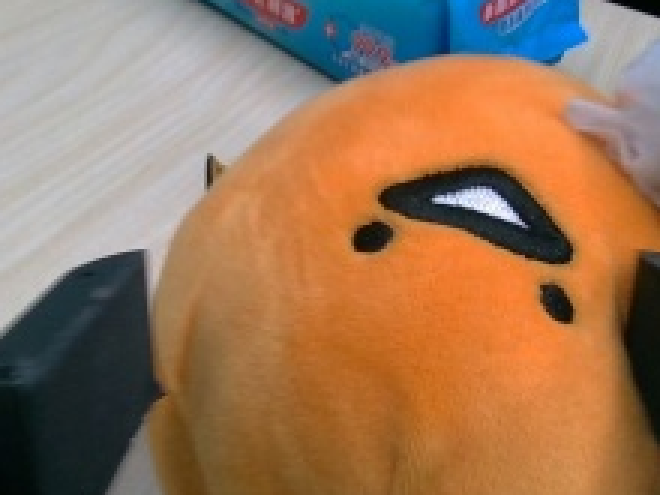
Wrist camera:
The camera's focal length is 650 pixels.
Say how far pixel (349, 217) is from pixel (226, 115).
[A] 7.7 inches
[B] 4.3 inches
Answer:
A
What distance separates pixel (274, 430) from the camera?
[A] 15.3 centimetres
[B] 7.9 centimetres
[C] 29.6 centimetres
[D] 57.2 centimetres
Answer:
B
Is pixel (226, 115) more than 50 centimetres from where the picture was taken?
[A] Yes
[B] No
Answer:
B
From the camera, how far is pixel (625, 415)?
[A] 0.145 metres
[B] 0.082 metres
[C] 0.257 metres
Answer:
B
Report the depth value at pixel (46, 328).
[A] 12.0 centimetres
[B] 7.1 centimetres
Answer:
B
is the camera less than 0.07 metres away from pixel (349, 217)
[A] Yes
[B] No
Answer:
B
